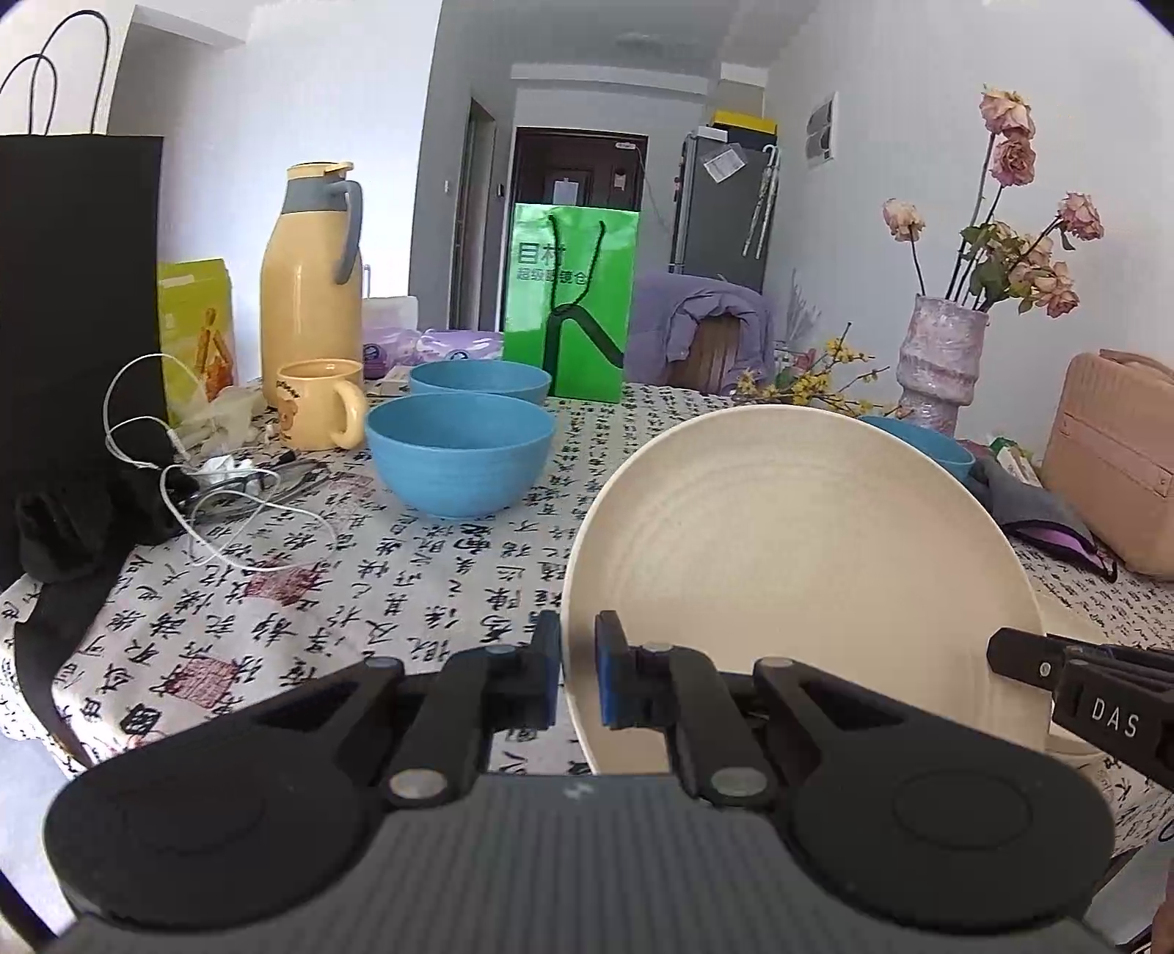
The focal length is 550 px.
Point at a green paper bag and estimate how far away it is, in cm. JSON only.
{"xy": [572, 332], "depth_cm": 71.9}
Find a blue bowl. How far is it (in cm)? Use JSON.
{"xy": [458, 455], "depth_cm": 34.0}
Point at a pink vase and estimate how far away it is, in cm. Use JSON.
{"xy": [943, 343], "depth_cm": 63.7}
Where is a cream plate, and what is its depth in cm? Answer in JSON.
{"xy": [752, 534], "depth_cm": 20.2}
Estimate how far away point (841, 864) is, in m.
0.041
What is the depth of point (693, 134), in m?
2.652
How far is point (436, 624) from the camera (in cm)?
29.1
